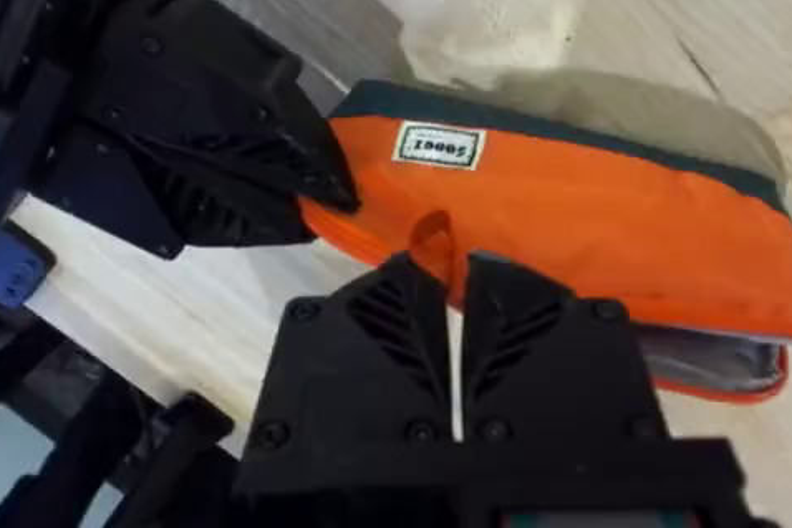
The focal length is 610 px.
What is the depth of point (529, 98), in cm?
28.5
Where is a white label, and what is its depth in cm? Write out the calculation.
Pixel: (431, 144)
Edges: (398, 140), (482, 150)
Size in pixels = √((482 - 398)² + (150 - 140)²) = 85 px
Real size ≈ 3.6 cm
Distance = focal length · real size / size in pixels = 610 · 3.6 / 85 = 25.8 cm
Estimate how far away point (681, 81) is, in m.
0.267
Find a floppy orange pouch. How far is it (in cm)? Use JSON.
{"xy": [655, 227], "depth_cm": 22.1}
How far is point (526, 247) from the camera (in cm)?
21.4
